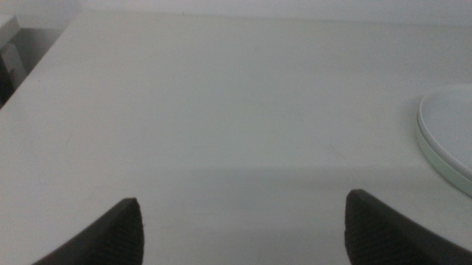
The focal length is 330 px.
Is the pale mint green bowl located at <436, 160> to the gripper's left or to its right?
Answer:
right
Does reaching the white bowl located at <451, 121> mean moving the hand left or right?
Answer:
right
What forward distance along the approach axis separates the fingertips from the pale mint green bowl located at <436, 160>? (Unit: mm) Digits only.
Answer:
174
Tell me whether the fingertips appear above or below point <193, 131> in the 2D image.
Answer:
below
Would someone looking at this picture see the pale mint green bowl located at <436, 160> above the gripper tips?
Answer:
yes
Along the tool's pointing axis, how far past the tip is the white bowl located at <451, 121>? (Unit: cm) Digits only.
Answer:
25.1
